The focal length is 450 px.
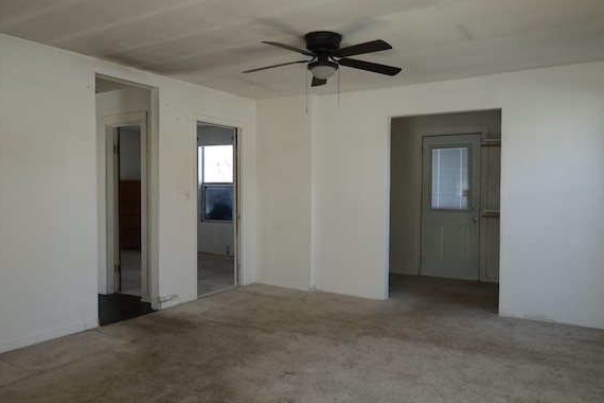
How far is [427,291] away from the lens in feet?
18.6

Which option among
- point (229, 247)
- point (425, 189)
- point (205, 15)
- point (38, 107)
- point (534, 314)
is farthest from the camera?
point (229, 247)

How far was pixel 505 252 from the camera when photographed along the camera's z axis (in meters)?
4.55

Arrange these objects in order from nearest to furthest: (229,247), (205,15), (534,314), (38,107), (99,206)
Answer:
(205,15) → (38,107) → (534,314) → (99,206) → (229,247)

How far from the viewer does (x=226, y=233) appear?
332 inches

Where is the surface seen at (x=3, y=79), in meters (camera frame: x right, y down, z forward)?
(-2.31, -0.95, 3.54)

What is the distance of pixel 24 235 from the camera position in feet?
12.0

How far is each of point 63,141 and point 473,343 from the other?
3.91 meters

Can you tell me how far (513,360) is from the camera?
343cm

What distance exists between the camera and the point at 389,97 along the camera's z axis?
17.1 ft

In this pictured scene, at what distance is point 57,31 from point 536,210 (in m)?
4.47

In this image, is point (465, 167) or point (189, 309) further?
point (465, 167)

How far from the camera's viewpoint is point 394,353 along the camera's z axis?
11.7 ft

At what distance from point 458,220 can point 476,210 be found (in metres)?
0.28

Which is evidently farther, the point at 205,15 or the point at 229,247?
the point at 229,247

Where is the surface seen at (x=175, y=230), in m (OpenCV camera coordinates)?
(-1.40, 0.32, 5.02)

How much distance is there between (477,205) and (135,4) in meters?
5.05

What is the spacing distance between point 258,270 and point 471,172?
10.7ft

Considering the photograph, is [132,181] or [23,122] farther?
[132,181]

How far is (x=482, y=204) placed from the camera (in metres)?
6.27

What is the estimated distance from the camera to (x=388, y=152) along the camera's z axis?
17.3 ft

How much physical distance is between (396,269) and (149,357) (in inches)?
170

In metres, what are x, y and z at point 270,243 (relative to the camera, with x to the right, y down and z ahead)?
(-0.41, 0.56, 6.02)
